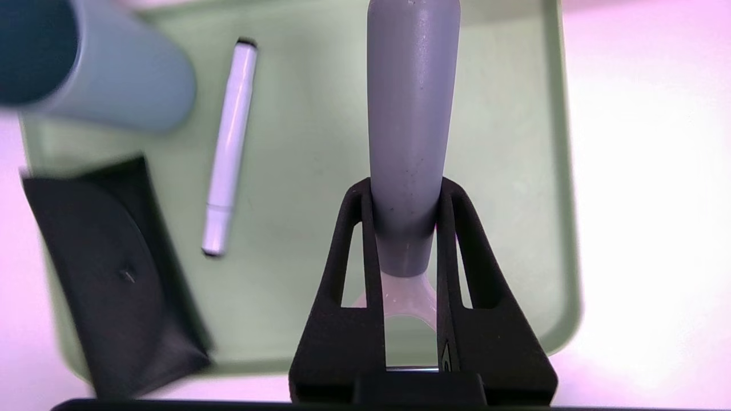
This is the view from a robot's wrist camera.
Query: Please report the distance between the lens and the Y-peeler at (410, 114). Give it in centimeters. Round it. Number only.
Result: 10
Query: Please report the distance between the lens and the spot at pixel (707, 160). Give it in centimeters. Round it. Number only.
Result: 24
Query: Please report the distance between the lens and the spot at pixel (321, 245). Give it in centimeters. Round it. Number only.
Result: 27
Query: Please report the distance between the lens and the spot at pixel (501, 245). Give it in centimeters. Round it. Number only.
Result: 26
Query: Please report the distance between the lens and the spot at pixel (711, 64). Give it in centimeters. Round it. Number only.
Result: 24
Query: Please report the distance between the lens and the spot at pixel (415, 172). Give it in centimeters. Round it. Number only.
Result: 11
